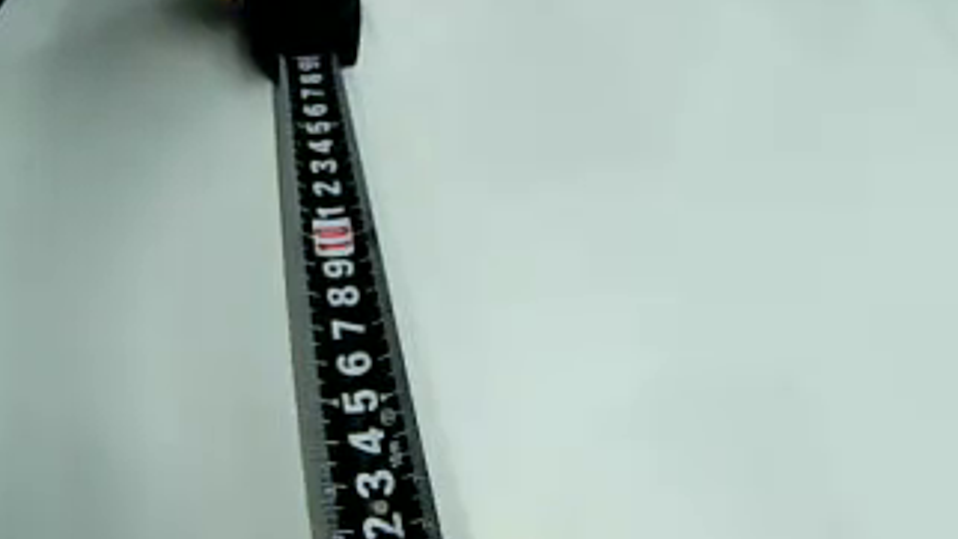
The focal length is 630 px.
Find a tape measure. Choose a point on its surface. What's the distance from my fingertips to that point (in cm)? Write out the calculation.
Where the fingertips would meet: at (418, 538), depth ≈ 12.5 cm
Tape measure: at (370, 489), depth ≈ 12.7 cm
Ahead = object depth − fingertip depth = 12.7 − 12.5 = 0.2 cm
Right of the fingertips ≈ -1.0 cm
Down from the fingertips ≈ -1.1 cm
Total distance = √(ahead² + right² + down²) = √(0.2² + (-1.0)² + (-1.1)²) = 1.5 cm
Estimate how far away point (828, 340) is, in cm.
14.9
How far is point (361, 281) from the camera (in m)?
0.17
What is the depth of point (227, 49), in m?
0.26
